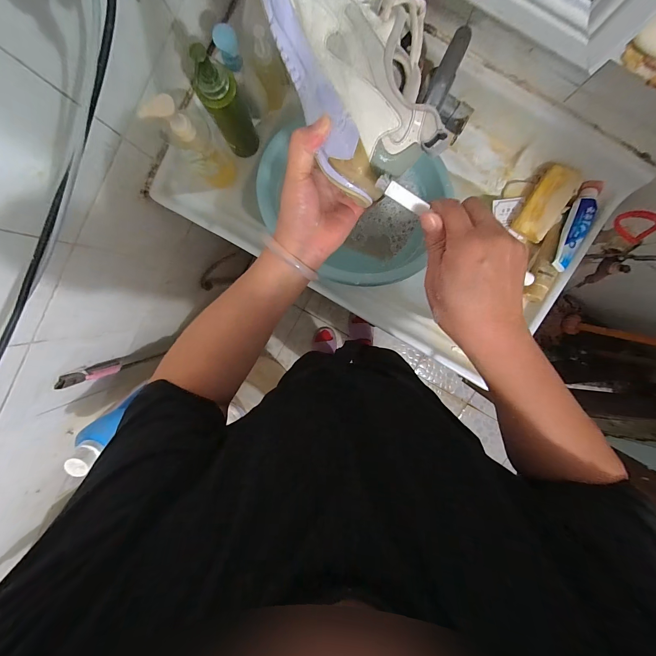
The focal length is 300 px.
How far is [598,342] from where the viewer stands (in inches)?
52.40

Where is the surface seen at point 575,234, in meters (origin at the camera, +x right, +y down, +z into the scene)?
(0.460, -0.173, 0.554)

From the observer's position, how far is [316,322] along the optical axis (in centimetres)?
139.7

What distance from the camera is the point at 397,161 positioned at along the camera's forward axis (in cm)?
25.2

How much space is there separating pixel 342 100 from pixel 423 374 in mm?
1358

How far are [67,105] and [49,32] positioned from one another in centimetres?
7.4

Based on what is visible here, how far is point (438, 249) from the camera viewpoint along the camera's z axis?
0.788ft

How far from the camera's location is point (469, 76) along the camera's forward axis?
513 mm

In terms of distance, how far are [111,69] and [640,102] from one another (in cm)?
77.5

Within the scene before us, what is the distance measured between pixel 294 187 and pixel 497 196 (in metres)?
0.508

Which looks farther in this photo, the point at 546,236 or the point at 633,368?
the point at 633,368

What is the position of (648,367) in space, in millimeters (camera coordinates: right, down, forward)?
(1238, 151, 1155)

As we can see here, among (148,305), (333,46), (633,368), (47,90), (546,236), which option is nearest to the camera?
(333,46)

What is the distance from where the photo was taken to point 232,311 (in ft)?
1.012

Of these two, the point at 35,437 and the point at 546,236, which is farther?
the point at 35,437

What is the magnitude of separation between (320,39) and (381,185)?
0.138m

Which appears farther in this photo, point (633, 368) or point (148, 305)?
point (633, 368)

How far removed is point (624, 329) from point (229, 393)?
1560 mm

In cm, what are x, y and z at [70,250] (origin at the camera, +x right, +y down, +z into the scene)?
(-44.5, -13.4, 51.5)

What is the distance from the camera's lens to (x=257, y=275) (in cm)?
30.1

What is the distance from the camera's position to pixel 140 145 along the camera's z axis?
1.761 feet

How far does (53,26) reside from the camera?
0.349 m

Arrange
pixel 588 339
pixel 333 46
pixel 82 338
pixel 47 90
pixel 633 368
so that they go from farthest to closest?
pixel 588 339, pixel 633 368, pixel 82 338, pixel 47 90, pixel 333 46
